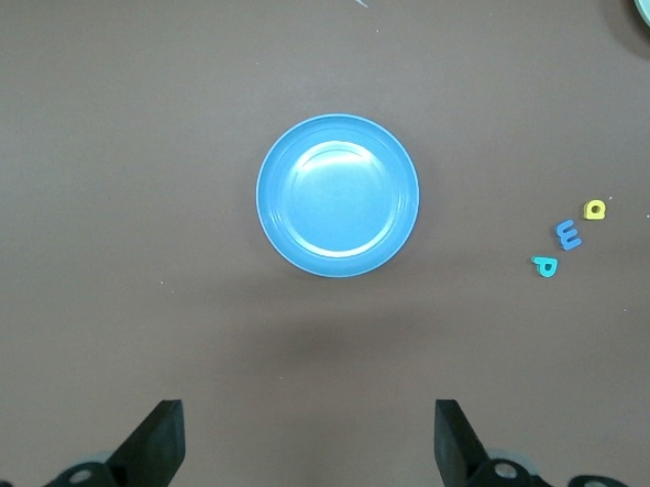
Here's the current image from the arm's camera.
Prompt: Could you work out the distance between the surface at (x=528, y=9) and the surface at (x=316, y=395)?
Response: ~22.0 inches

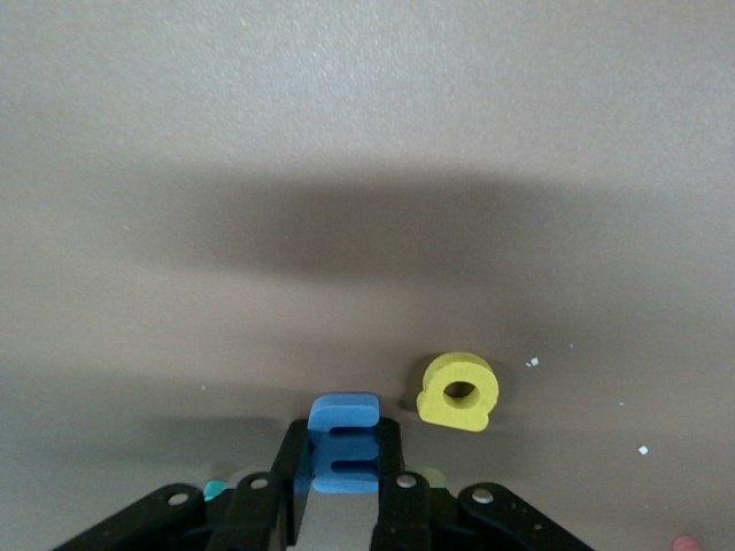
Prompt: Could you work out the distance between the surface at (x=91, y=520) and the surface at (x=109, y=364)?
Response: ~2.7 inches

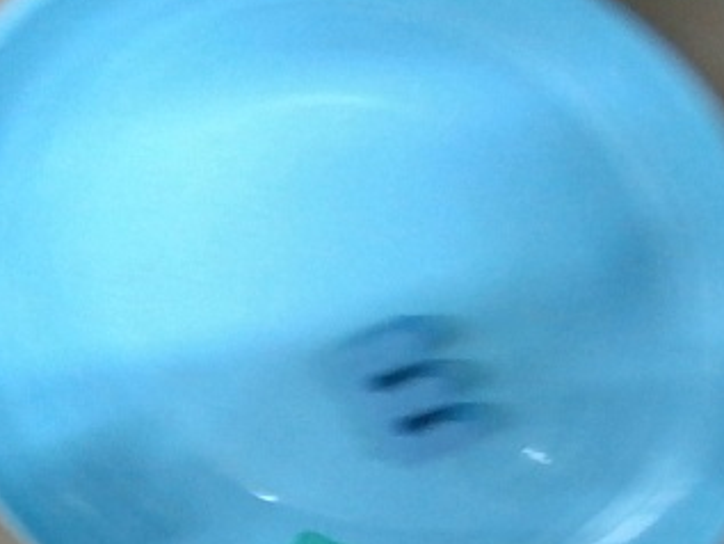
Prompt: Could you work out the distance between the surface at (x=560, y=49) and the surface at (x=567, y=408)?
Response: ~3.4 inches

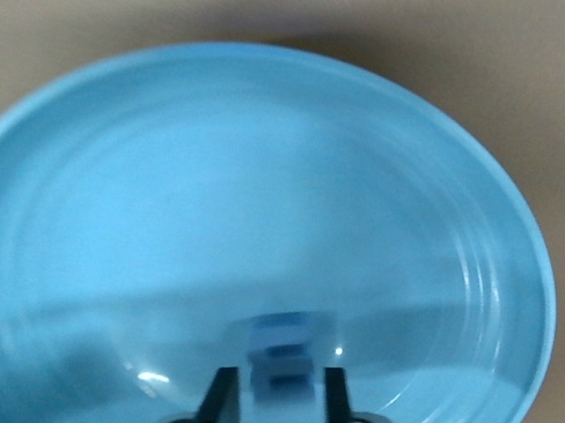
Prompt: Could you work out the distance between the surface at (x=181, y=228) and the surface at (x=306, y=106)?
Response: ~2.3 inches

